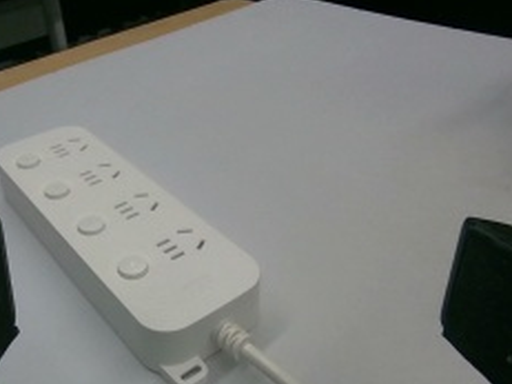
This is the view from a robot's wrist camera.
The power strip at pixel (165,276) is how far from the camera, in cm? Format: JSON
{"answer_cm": 23.3}
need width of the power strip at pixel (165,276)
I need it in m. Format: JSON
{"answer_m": 0.074}
